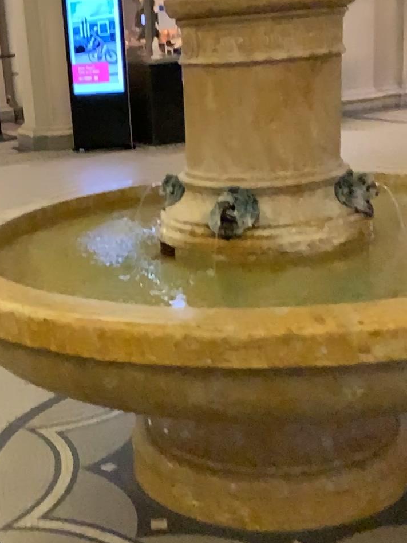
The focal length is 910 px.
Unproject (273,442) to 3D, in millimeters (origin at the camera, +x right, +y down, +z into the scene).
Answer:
(202, 495, 2649)

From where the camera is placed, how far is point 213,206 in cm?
259

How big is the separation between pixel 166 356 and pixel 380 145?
251 centimetres

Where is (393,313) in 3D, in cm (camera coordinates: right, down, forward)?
(38, 9, 187)

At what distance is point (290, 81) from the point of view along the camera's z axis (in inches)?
98.1

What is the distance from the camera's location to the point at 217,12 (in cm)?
242

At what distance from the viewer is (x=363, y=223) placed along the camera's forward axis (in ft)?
8.68

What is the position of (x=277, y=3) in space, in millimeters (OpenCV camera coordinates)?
(190, -689, 2410)

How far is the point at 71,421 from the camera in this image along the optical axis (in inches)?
125

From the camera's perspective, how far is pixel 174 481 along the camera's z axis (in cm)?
266

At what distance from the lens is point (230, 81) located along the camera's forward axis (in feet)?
8.09

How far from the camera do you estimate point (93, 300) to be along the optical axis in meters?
2.09

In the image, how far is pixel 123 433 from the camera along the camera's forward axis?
3.14 m
